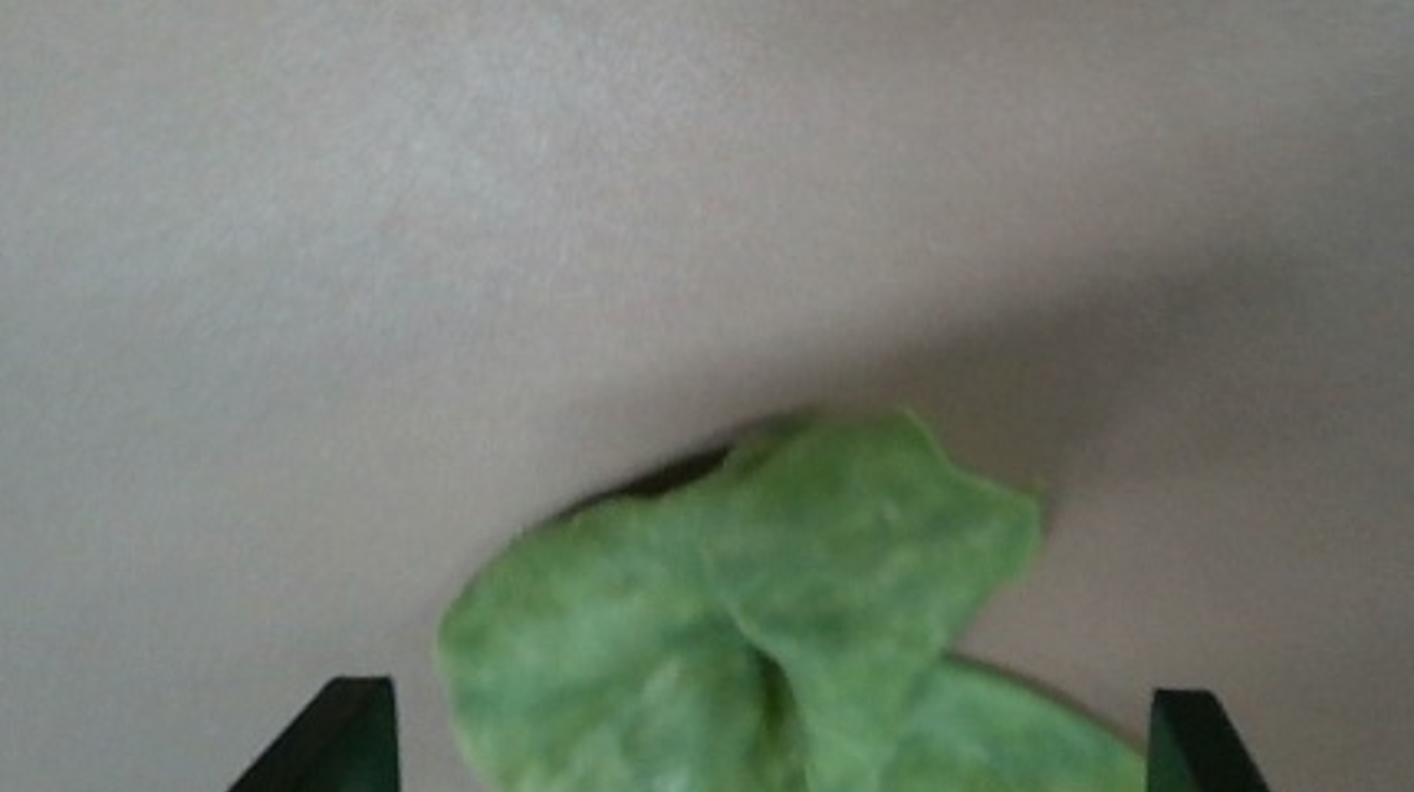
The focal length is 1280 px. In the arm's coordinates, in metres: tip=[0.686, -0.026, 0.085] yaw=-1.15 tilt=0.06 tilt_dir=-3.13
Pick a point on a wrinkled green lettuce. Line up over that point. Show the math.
Wrinkled green lettuce: pixel (708, 652)
Going straight down, the gripper lands at: (803, 579)
Gap right in the image ≈ -0.018 m
Gap up in the image ≈ -0.016 m
Image right, in the arm's axes = (cos(yaw), sin(yaw)) = (cos(-1.15), sin(-1.15)) = (0.408, -0.913)
Image up, in the arm's axes = (-sin(yaw), cos(yaw)) = (0.913, 0.408)
Move = gap right × image right + gap up × image up = -0.018 × (0.408, -0.913) + (-0.016) × (0.913, 0.408) = (-0.022, 0.010) m
Goal = tip + move = (0.686, -0.026) + (-0.022, 0.010) = (0.664, -0.016) m
Distance to move = √((-0.022)² + 0.010²) = 0.024 m
Lined up already (within 0.02 m)? 0.024 ≥ 0.02, so no
